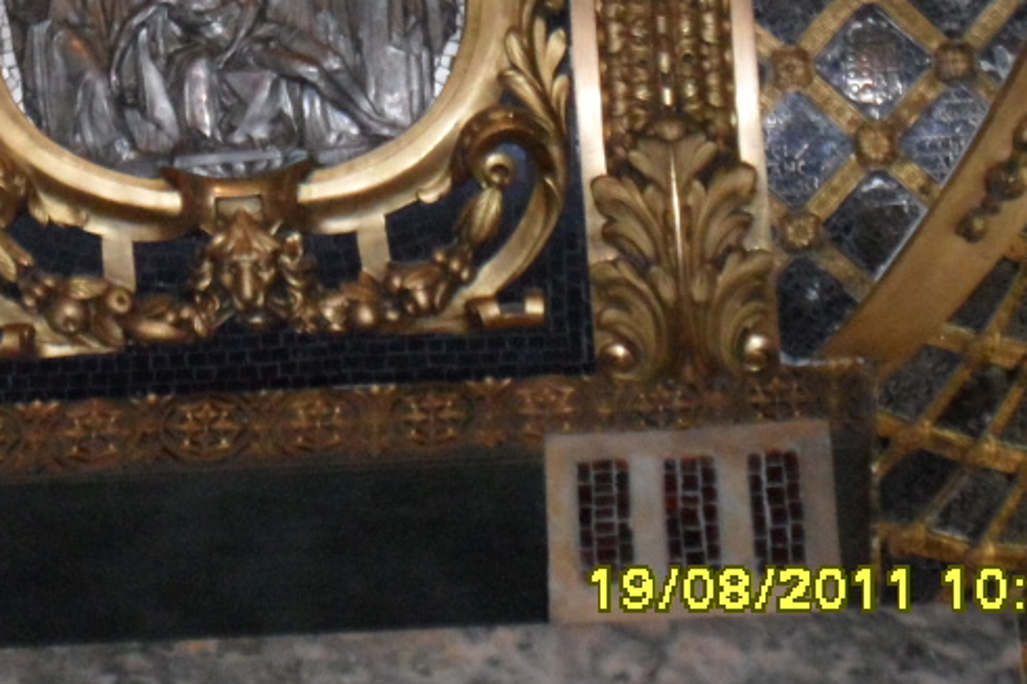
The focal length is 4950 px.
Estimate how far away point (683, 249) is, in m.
5.166
